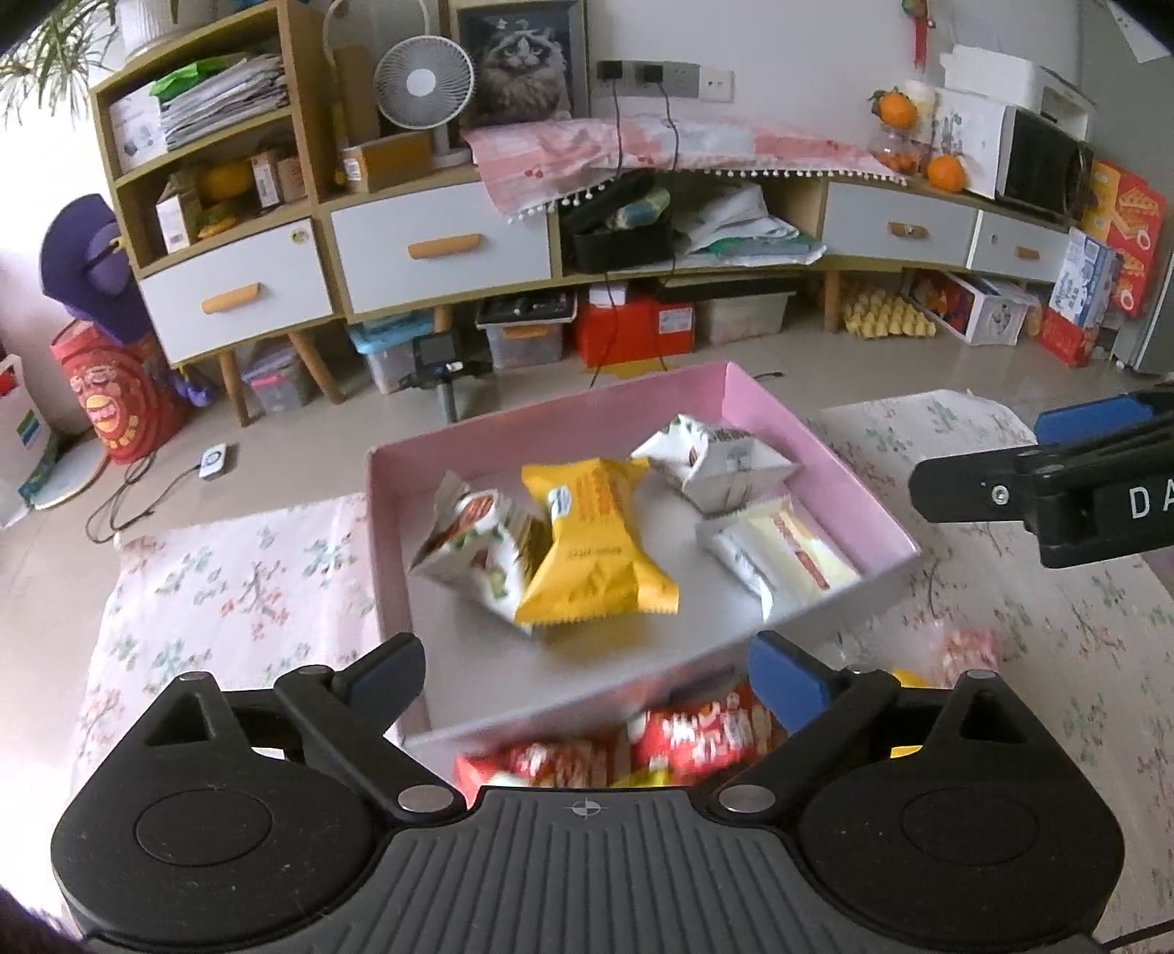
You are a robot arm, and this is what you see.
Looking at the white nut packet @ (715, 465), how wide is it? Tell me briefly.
Just about 67mm.
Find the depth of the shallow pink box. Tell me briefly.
Approximately 246mm.
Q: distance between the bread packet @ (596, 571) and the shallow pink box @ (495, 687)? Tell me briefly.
Estimated: 74mm.
